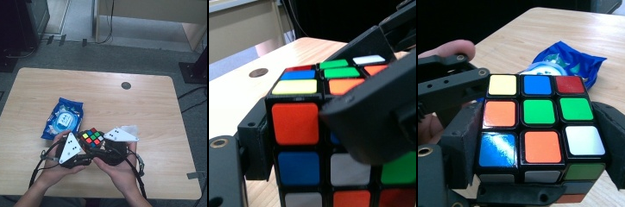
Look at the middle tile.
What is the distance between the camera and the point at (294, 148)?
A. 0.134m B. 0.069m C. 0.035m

B

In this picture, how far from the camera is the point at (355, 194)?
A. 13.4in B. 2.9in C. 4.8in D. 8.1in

B

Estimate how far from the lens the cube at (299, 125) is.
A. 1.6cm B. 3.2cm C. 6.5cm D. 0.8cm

C

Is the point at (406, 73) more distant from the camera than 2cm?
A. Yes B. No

A

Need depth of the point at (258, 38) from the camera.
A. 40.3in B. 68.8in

B

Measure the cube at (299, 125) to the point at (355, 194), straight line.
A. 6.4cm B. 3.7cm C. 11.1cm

B

